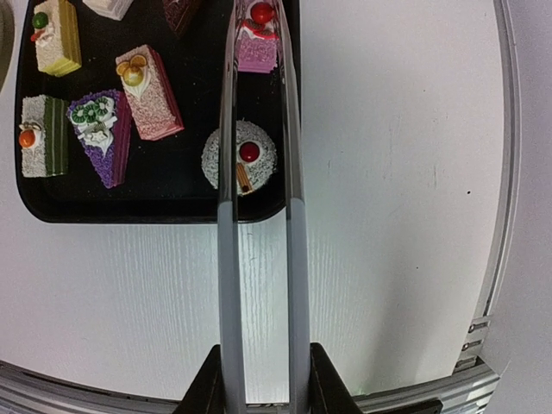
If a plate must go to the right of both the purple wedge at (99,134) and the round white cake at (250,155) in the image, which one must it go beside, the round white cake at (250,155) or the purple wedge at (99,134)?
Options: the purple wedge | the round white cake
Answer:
the round white cake
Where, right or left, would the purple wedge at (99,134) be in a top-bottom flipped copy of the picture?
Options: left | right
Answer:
left
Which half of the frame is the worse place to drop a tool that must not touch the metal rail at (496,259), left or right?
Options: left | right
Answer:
right
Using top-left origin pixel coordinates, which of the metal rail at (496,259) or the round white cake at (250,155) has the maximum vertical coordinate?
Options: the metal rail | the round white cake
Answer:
the metal rail
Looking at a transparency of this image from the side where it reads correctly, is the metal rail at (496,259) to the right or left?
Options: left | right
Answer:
right
